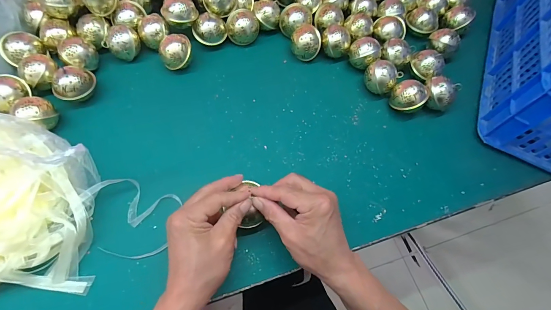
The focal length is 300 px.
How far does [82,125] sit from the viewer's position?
18.43 inches

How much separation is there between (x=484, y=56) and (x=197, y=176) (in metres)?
0.680

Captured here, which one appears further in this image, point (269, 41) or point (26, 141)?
point (269, 41)

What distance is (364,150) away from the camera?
50.1cm

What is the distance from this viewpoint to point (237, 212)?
1.172ft

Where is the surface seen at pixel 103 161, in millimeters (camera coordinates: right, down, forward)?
(-256, 9, 438)

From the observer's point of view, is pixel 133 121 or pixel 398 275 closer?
pixel 133 121

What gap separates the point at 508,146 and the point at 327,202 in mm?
400

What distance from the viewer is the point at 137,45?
1.744 feet

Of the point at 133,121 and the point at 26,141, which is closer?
the point at 26,141

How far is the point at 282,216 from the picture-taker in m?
0.354

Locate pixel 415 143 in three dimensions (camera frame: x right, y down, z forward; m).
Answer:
(0.239, -0.020, 0.523)

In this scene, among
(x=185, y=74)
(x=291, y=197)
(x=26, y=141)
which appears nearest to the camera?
(x=291, y=197)

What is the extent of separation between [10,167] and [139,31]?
0.306 metres

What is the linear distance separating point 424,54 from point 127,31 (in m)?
0.549

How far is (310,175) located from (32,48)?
0.518 m

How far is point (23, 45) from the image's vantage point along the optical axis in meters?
0.486

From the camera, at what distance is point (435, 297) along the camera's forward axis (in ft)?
3.915

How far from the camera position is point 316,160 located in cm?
48.2

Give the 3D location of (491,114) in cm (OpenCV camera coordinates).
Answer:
(38.8, -7.3, 55.4)

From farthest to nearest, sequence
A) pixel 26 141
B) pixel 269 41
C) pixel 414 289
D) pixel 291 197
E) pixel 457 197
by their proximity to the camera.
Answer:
pixel 414 289 → pixel 269 41 → pixel 457 197 → pixel 26 141 → pixel 291 197

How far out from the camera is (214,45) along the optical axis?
582 mm

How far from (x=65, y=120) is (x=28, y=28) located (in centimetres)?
22.9
